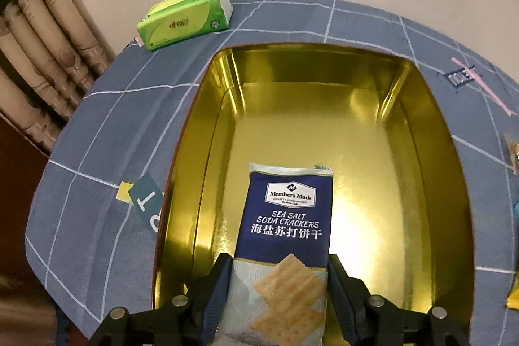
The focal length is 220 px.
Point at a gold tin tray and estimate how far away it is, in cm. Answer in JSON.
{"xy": [360, 113], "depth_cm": 17.9}
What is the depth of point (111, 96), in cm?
22.4
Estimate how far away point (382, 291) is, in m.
0.131
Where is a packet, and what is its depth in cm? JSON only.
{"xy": [274, 311], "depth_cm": 9.3}
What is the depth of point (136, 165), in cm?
17.5
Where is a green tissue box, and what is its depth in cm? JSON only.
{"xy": [160, 25], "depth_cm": 21.1}
